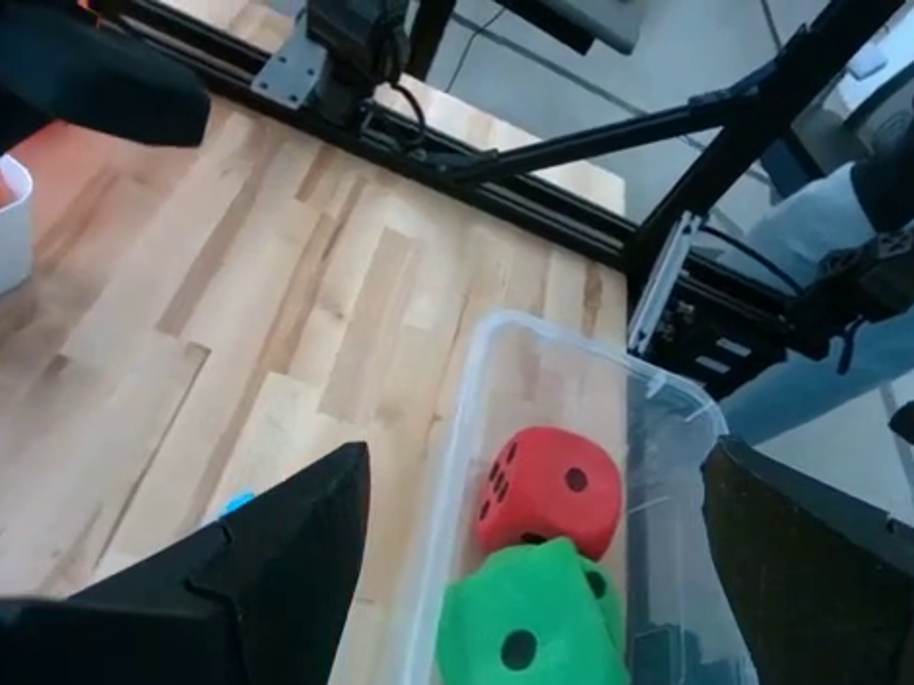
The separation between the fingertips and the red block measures 0.33 m.
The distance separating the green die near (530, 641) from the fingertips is 0.22 m.
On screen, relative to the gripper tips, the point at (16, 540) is lower.
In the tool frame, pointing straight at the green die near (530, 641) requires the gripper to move down.
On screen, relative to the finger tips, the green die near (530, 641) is lower.
